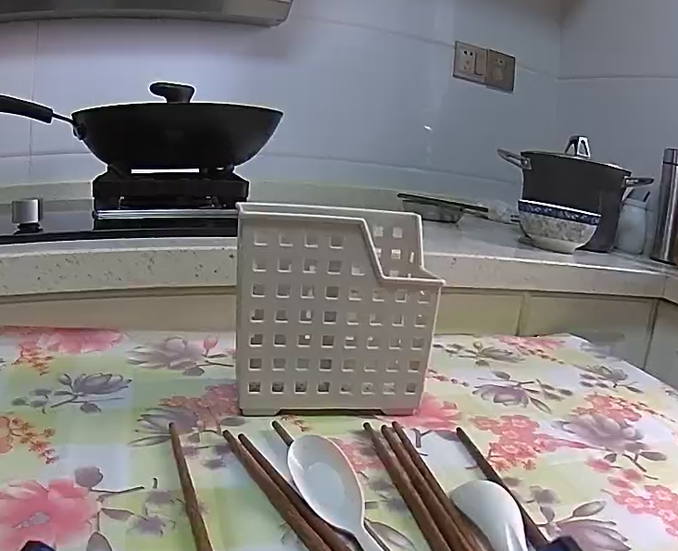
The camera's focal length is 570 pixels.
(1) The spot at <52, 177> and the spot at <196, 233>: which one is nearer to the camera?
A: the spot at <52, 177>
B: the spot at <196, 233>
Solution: B
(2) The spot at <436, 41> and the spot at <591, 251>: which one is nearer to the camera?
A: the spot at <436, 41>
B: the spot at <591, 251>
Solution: B
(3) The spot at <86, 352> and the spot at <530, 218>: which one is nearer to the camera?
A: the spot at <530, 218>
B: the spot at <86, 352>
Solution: B
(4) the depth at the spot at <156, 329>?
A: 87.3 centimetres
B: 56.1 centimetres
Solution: B
